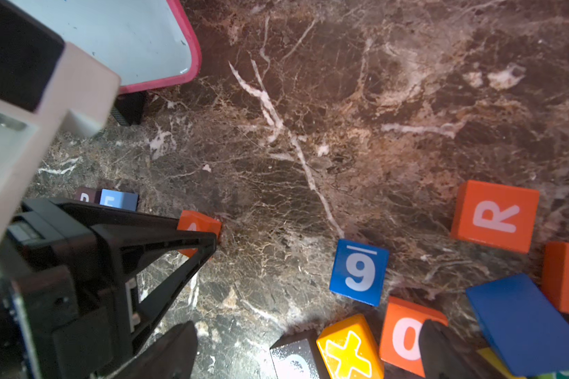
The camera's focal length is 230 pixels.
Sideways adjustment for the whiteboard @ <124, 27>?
The lateral offset of the whiteboard from the gripper fingertips is 13.1 centimetres to the left.
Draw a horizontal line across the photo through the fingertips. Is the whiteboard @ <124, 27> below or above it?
The whiteboard @ <124, 27> appears above the fingertips in the photo.
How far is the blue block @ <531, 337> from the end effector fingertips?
From the fingertips, the distance to the blue block @ <531, 337> comes to 10.0 centimetres.
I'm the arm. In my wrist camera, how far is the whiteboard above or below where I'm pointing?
In the wrist camera image, the vertical offset of the whiteboard from the gripper's pointing line is 12.0 centimetres up.
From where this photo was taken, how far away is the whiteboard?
Looking through the camera, the whiteboard is about 16.7 centimetres away.
